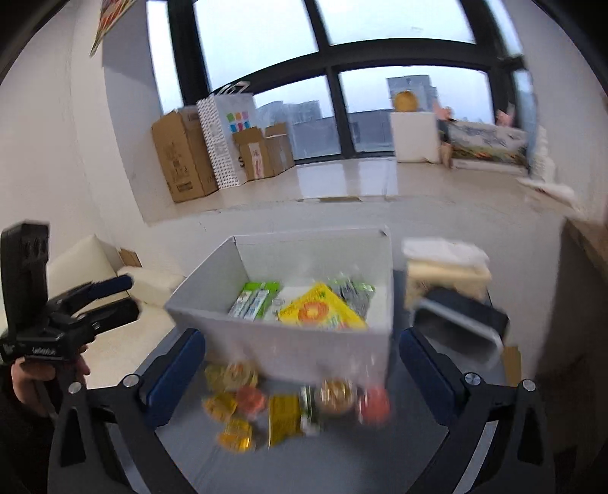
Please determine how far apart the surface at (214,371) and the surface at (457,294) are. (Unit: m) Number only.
0.340

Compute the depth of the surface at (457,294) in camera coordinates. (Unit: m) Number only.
0.249

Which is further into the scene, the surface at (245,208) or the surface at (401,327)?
surface at (245,208)

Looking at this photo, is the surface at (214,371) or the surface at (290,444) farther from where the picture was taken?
surface at (214,371)

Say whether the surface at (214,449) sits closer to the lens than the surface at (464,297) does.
yes

